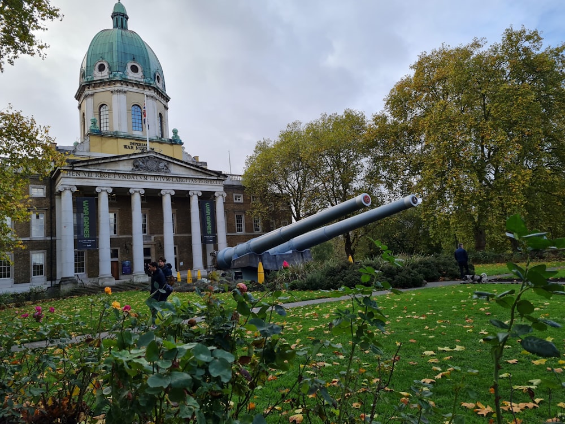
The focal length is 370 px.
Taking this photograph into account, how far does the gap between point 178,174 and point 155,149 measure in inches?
230

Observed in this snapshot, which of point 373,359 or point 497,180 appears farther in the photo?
point 497,180

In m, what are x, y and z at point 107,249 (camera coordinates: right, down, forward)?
(-14.21, 3.00, 30.09)

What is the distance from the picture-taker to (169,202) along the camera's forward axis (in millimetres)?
33844

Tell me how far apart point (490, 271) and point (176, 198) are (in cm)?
2934

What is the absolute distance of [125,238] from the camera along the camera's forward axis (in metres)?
34.7

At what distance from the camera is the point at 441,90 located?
89.7 feet

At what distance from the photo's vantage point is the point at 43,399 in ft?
8.52

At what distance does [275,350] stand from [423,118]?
29075mm

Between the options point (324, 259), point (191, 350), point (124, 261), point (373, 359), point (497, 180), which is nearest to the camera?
point (191, 350)

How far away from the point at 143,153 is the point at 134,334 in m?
33.5

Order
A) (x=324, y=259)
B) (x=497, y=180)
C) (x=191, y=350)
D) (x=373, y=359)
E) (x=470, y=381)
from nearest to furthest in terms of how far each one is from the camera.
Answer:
(x=191, y=350), (x=470, y=381), (x=373, y=359), (x=497, y=180), (x=324, y=259)

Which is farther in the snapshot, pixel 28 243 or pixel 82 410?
pixel 28 243

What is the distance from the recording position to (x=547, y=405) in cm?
338

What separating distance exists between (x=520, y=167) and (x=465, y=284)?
40.5ft

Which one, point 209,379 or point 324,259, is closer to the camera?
point 209,379

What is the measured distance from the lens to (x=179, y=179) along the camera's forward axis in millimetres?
34719

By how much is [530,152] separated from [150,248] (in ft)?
106

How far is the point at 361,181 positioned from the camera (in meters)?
32.5

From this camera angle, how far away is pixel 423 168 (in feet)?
81.3

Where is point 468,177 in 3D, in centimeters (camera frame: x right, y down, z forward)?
(1114, -209, 2230)

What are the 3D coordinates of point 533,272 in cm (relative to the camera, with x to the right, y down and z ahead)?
(93, 22, 138)

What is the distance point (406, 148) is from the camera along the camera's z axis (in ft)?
101
